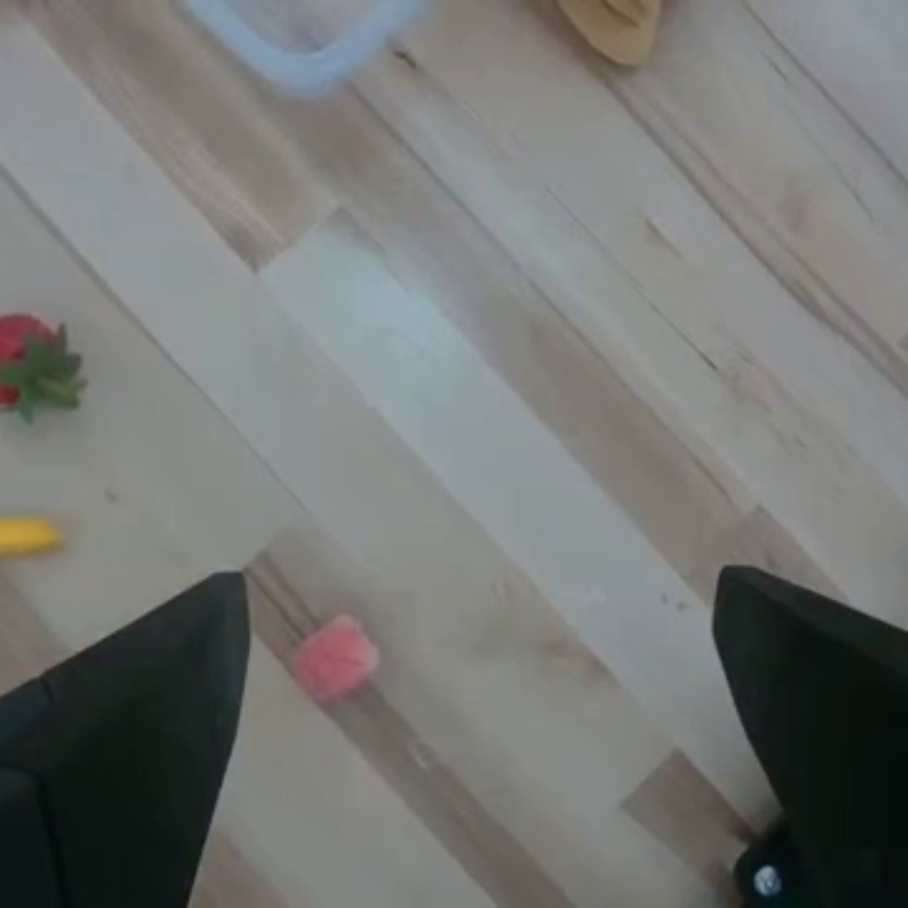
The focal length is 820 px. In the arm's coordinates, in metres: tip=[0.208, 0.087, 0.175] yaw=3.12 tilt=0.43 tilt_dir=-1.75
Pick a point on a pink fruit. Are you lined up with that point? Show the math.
Pink fruit: at (334, 664)
Spot straight below the gripper: (397, 545)
Offset right in the picture: about -0.023 m
Offset up in the picture: about -0.039 m
Picture right, in the arm's axes = (cos(yaw), sin(yaw)) = (cos(3.12), sin(3.12)) = (-1.000, 0.022)
Picture up, in the arm's axes = (-sin(yaw), cos(yaw)) = (-0.022, -1.000)
Move = offset right * picture right + offset up * picture up = -0.023 * (-1.000, 0.022) + (-0.039) * (-0.022, -1.000) = (0.024, 0.038) m
Goal = tip + move = (0.208, 0.087) + (0.024, 0.038) = (0.232, 0.125) m
Length of the move = sqrt(0.024^2 + 0.038^2) = 0.045 m
Lined up (within 0.02 m)? 0.045 >= 0.02, so no
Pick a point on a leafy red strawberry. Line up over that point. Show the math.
Leafy red strawberry: at (26, 366)
Spot straight below the gripper: (397, 545)
Offset right in the picture: about -0.126 m
Offset up in the picture: about 0.060 m
Picture right, in the arm's axes = (cos(yaw), sin(yaw)) = (cos(3.12), sin(3.12)) = (-1.000, 0.022)
Picture up, in the arm's axes = (-sin(yaw), cos(yaw)) = (-0.022, -1.000)
Move = offset right * picture right + offset up * picture up = -0.126 * (-1.000, 0.022) + 0.060 * (-0.022, -1.000) = (0.125, -0.063) m
Goal = tip + move = (0.208, 0.087) + (0.125, -0.063) = (0.333, 0.024) m
Length of the move = sqrt(0.125^2 + (-0.063)^2) = 0.140 m
Lined up before moving (within 0.02 m)? 0.140 >= 0.02, so no
